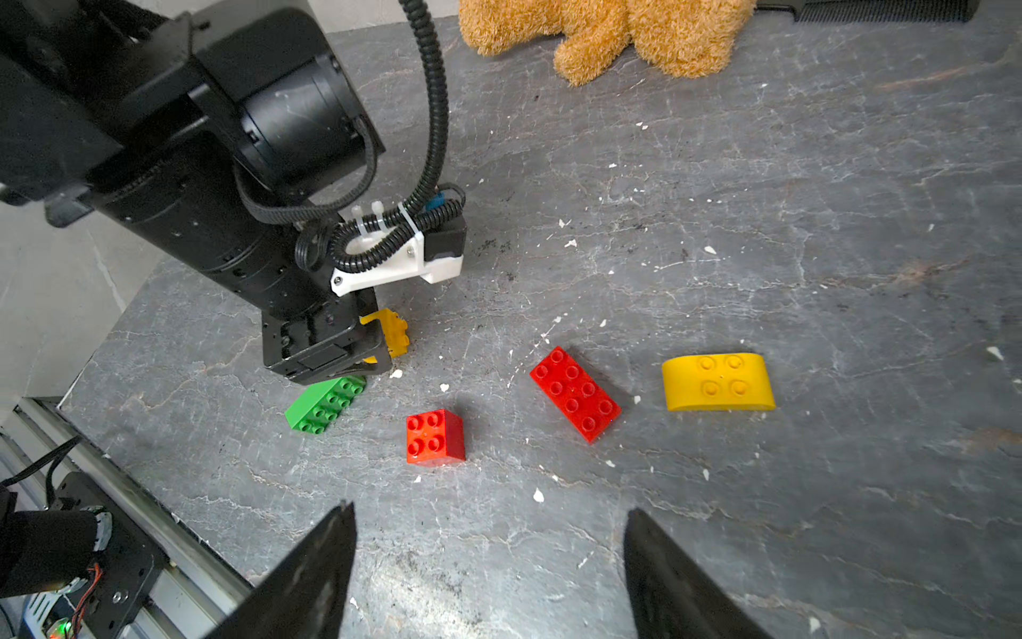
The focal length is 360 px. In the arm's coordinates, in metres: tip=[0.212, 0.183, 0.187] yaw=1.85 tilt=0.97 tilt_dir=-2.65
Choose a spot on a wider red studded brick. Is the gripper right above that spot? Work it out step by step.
Wider red studded brick: pixel (569, 387)
Spot straight below the gripper: (570, 522)
Error right in the image ~ 0.009 m
Error up in the image ~ 0.083 m
Image right, in the arm's axes = (cos(yaw), sin(yaw)) = (cos(1.85), sin(1.85)) = (-0.276, 0.961)
Image up, in the arm's axes = (-sin(yaw), cos(yaw)) = (-0.961, -0.276)
Move = error right * image right + error up * image up = 0.009 * (-0.276, 0.961) + 0.083 * (-0.961, -0.276) = (-0.082, -0.014) m
New position = tip + move = (0.212, 0.183) + (-0.082, -0.014) = (0.130, 0.169) m
Distance to move = sqrt((-0.082)**2 + (-0.014)**2) = 0.083 m
Lined up (within 0.02 m)? 0.083 >= 0.02, so no
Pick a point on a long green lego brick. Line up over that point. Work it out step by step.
Long green lego brick: pixel (324, 400)
Spot straight below the gripper: (570, 522)
Error right in the image ~ -0.202 m
Error up in the image ~ 0.087 m
Image right, in the arm's axes = (cos(yaw), sin(yaw)) = (cos(1.85), sin(1.85)) = (-0.276, 0.961)
Image up, in the arm's axes = (-sin(yaw), cos(yaw)) = (-0.961, -0.276)
Move = error right * image right + error up * image up = -0.202 * (-0.276, 0.961) + 0.087 * (-0.961, -0.276) = (-0.028, -0.218) m
New position = tip + move = (0.212, 0.183) + (-0.028, -0.218) = (0.184, -0.035) m
Distance to move = sqrt((-0.028)**2 + (-0.218)**2) = 0.220 m
Lined up to begin with (within 0.02 m)? 0.220 >= 0.02, so no
